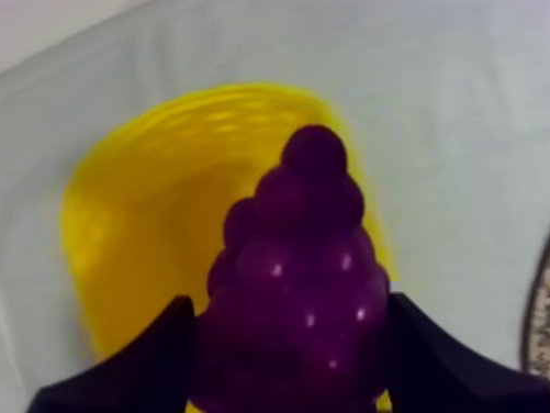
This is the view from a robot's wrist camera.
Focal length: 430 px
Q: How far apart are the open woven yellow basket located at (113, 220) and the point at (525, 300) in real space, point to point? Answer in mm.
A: 342
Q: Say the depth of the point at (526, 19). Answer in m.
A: 0.319
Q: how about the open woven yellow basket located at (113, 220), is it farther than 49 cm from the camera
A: no
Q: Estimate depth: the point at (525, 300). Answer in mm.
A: 311
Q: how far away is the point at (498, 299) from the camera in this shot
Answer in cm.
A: 31.6
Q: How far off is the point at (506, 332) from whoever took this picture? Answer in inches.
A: 12.3
